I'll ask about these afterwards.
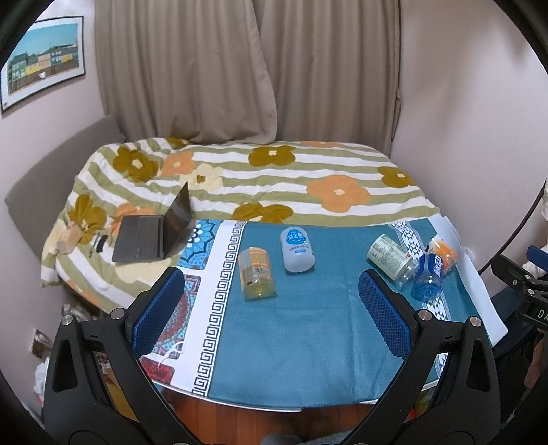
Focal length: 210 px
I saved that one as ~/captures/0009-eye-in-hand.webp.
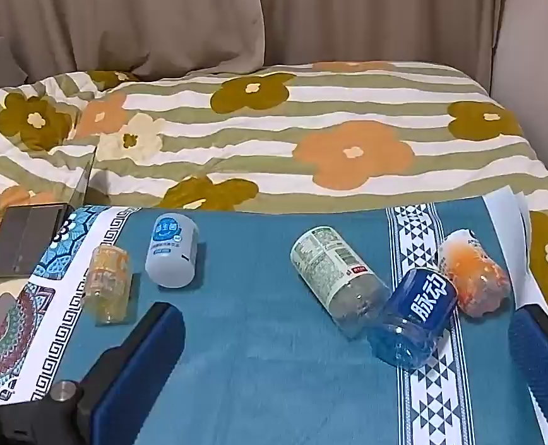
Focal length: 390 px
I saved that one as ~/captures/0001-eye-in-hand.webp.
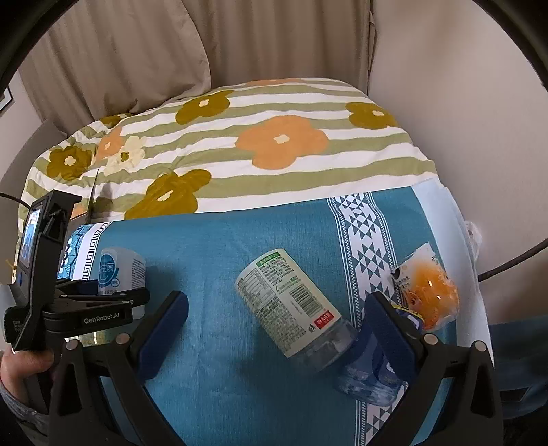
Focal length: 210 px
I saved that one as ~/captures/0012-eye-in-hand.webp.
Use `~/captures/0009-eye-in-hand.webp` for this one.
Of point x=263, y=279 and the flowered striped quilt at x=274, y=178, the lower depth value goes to point x=263, y=279.
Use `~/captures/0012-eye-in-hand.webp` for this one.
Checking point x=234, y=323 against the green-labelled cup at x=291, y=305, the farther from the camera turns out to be point x=234, y=323.
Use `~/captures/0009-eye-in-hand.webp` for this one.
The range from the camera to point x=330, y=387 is nine inches.
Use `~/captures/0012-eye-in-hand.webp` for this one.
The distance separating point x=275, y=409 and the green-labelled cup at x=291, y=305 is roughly five inches.
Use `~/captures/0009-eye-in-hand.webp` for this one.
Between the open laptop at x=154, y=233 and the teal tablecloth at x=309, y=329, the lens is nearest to the teal tablecloth.
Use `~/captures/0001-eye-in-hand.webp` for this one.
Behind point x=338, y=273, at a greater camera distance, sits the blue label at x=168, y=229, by three inches.
